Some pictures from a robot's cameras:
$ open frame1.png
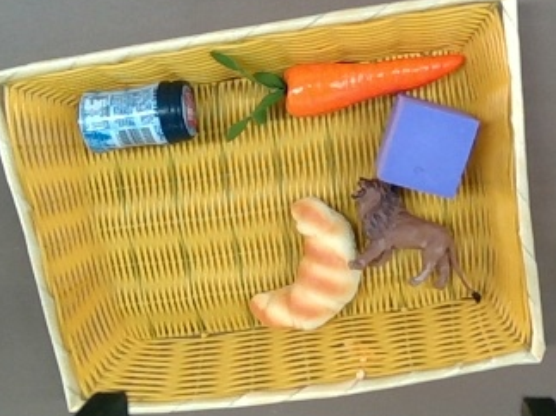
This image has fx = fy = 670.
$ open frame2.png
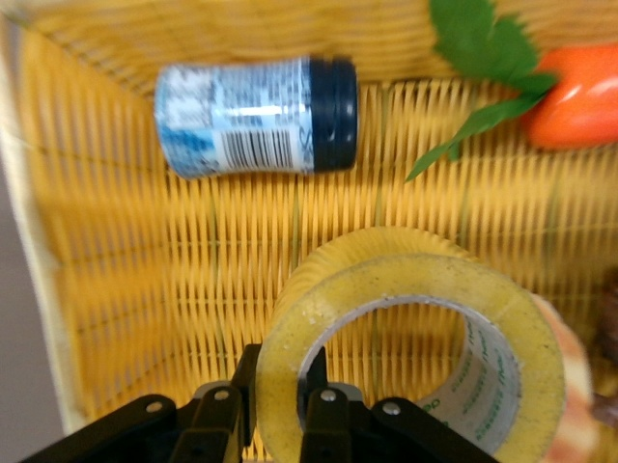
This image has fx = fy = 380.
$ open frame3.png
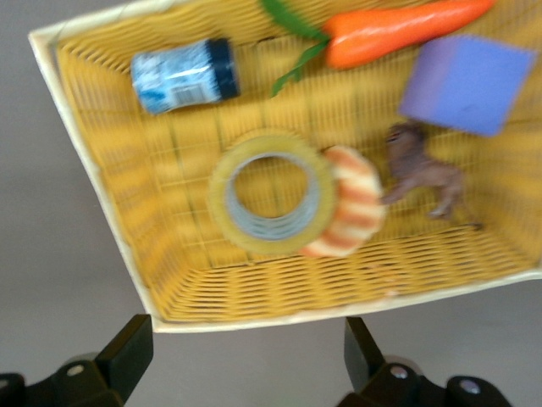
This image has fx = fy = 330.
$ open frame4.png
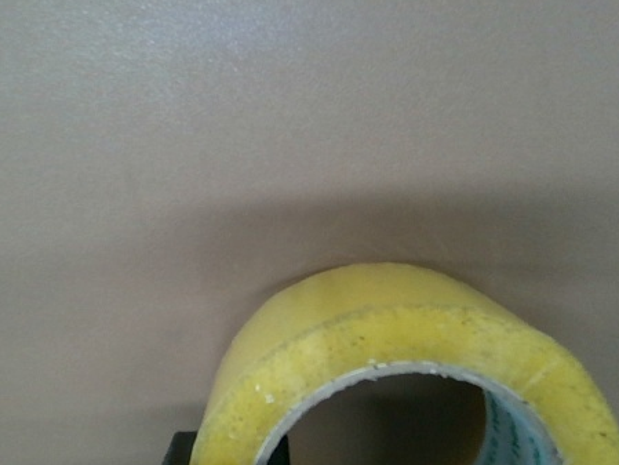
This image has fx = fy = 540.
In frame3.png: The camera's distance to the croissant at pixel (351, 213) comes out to 307 millimeters.
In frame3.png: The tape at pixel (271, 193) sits 339 millimeters from the camera.
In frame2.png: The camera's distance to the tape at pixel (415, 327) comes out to 207 millimeters.
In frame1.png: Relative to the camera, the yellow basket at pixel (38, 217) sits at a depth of 546 millimeters.
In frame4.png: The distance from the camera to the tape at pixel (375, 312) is 118 millimeters.
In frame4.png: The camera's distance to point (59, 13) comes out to 162 millimeters.
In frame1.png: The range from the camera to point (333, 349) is 566 millimeters.
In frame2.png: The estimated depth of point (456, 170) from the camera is 190 millimeters.
